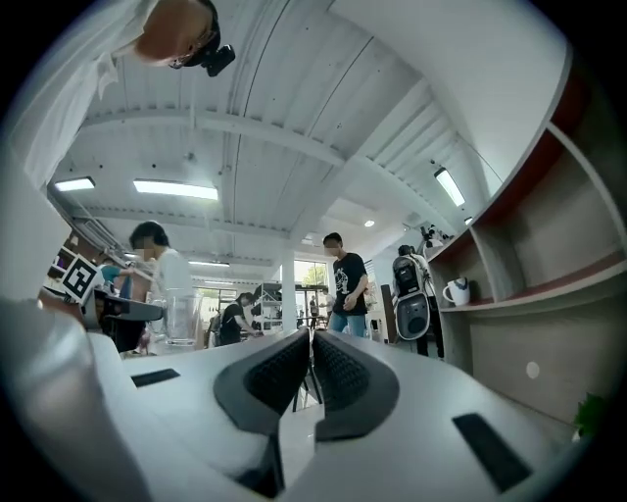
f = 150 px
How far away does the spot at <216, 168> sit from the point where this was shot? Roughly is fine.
About 5 ft.
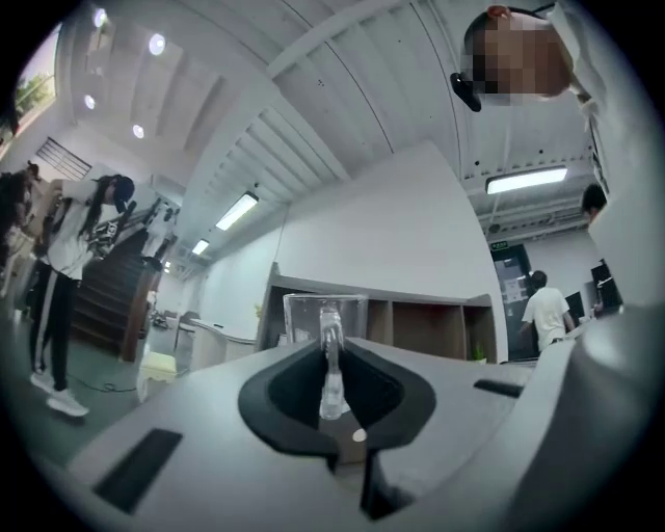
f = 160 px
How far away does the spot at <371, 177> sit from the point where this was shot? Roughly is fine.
About 5 ft.
